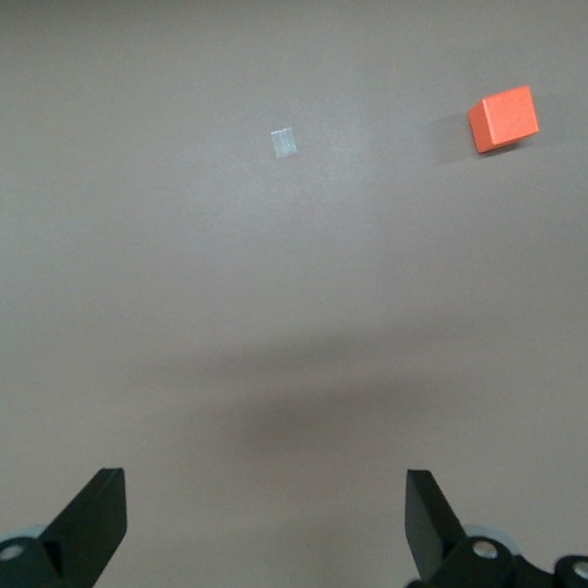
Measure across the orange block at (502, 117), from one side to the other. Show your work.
Real size ≈ 5.1 cm
Edge pixels: (496, 94), (510, 143)
Size in the image = √((510 − 496)² + (143 − 94)²) = 51 px
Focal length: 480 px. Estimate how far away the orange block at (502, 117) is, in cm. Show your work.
Depth = focal length × real size / size in the image = 480 × 5.1 / 51 = 48.0 cm
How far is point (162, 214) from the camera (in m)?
0.556
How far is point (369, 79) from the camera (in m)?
0.529
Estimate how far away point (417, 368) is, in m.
0.569
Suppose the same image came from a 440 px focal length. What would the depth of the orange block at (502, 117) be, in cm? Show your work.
Depth = focal length × real size / size in the image = 440 × 5.1 / 51 = 44.0 cm
